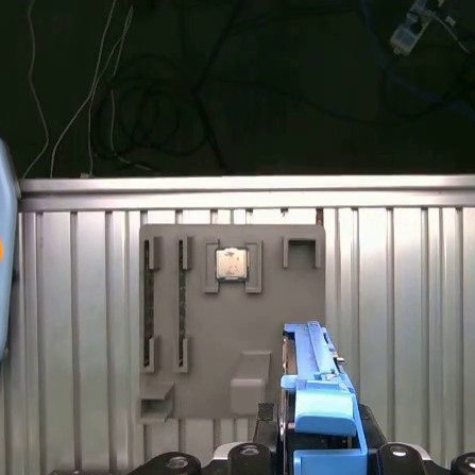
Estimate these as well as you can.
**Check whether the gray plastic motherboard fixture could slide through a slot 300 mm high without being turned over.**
yes

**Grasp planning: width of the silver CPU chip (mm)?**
32

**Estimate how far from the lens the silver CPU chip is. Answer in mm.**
454

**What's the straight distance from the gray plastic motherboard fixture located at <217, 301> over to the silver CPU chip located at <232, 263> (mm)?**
48

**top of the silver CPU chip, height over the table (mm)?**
22

